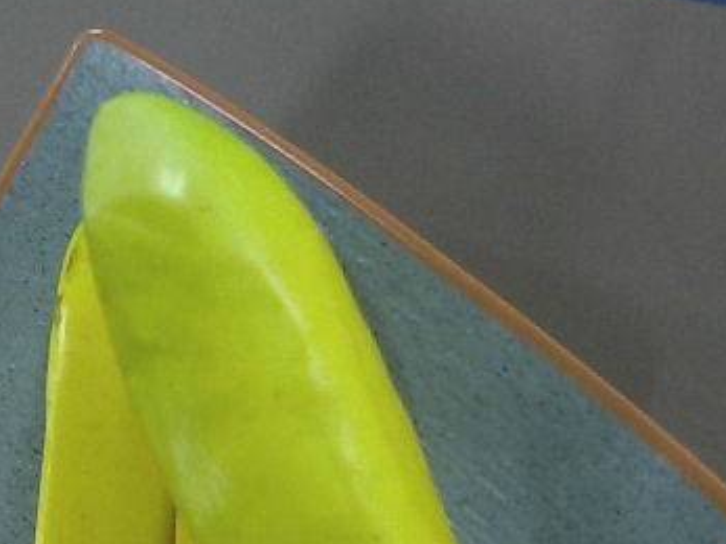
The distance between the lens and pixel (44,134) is 25.1 centimetres.
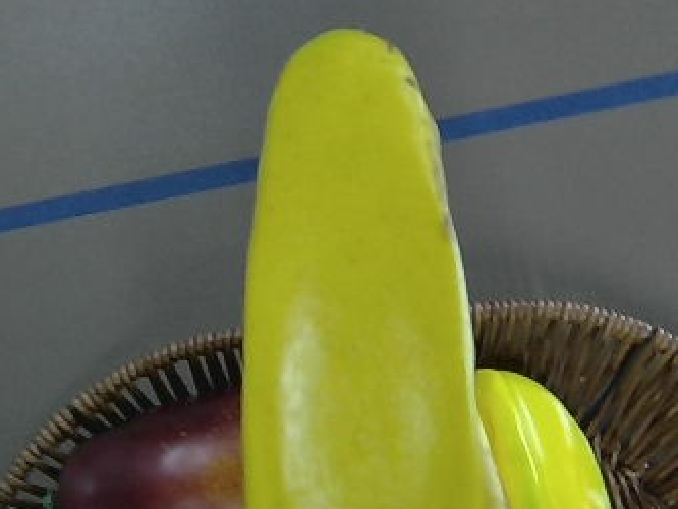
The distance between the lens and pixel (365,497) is 14.2 centimetres.
